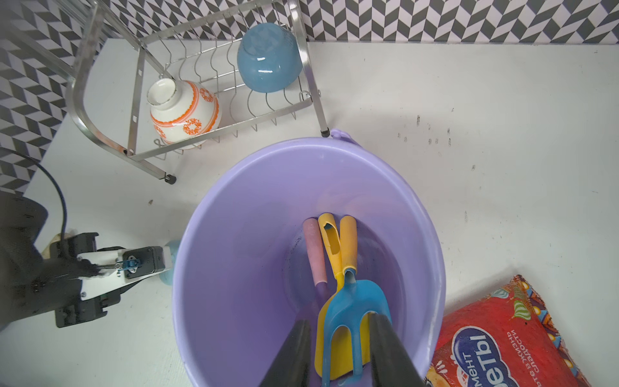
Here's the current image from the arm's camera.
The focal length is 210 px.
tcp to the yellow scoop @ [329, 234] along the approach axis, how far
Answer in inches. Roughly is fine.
7 in in the pointing direction.
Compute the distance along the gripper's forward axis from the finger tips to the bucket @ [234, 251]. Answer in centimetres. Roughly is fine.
Still 11 cm.
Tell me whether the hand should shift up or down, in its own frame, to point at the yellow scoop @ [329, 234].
Move down.
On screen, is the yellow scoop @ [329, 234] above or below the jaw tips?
The yellow scoop @ [329, 234] appears above the jaw tips in the picture.
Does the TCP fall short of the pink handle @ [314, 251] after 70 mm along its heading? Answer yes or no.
yes
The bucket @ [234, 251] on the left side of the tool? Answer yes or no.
yes
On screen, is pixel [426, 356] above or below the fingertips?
Pixel [426, 356] appears below the fingertips in the image.
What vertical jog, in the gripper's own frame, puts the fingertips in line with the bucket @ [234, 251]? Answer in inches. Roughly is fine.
Move 2 in down.
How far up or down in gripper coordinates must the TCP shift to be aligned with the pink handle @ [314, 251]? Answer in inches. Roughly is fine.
It's 3 in down in the gripper's frame.
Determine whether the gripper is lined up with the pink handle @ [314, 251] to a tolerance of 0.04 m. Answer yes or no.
no
